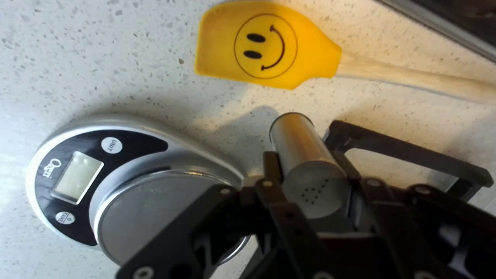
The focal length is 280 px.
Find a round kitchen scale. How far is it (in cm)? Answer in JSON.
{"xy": [112, 143], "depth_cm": 22.6}
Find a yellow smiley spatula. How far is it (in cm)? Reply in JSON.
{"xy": [267, 46], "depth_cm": 21.8}
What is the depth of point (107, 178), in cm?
24.0
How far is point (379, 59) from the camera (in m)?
0.26
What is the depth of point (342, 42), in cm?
24.1
